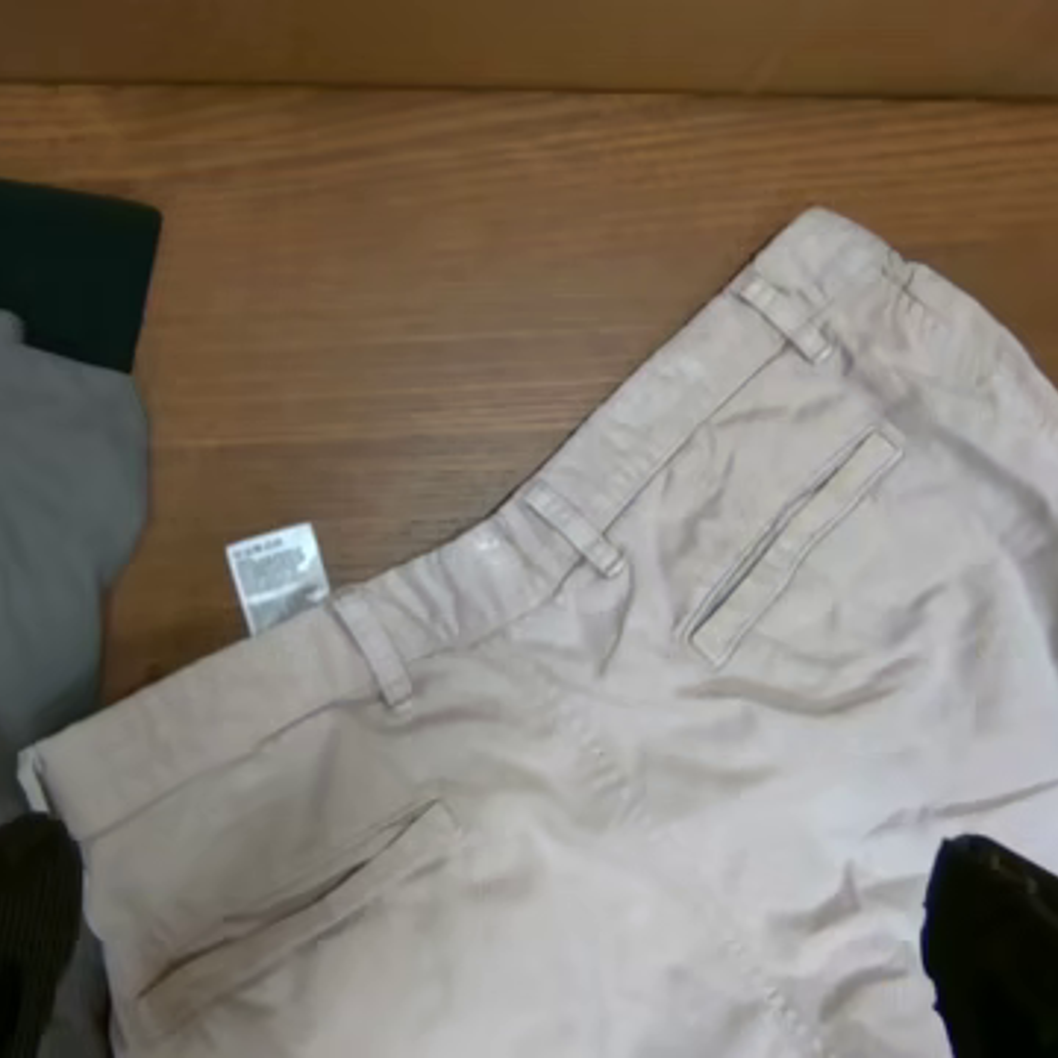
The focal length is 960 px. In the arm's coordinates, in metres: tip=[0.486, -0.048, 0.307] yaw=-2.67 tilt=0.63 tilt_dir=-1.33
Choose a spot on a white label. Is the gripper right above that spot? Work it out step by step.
White label: pixel (280, 574)
Spot straight below the gripper: (384, 727)
Gap right in the picture ≈ -0.046 m
Gap up in the picture ≈ 0.064 m
Picture right, in the arm's axes = (cos(yaw), sin(yaw)) = (cos(-2.67), sin(-2.67)) = (-0.891, -0.454)
Picture up, in the arm's axes = (-sin(yaw), cos(yaw)) = (0.454, -0.891)
Move = gap right · picture right + gap up · picture up = -0.046 · (-0.891, -0.454) + 0.064 · (0.454, -0.891) = (0.070, -0.036) m
Goal = tip + move = (0.486, -0.048) + (0.070, -0.036) = (0.556, -0.084) m
Length of the move = √(0.070² + (-0.036)²) = 0.079 m
Lined up (within 0.02 m)? 0.079 ≥ 0.02, so no
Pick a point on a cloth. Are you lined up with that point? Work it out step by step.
Cloth: pixel (527, 812)
Spot straight below the gripper: (384, 727)
Gap right in the picture ≈ 0.062 m
Gap up in the picture ≈ -0.035 m
Picture right, in the arm's axes = (cos(yaw), sin(yaw)) = (cos(-2.67), sin(-2.67)) = (-0.891, -0.454)
Picture up, in the arm's axes = (-sin(yaw), cos(yaw)) = (0.454, -0.891)
Move = gap right · picture right + gap up · picture up = 0.062 · (-0.891, -0.454) + (-0.035) · (0.454, -0.891) = (-0.071, 0.003) m
Goal = tip + move = (0.486, -0.048) + (-0.071, 0.003) = (0.415, -0.045) m
Length of the move = √((-0.071)² + 0.003²) = 0.071 m
Lined up (within 0.02 m)? 0.071 ≥ 0.02, so no
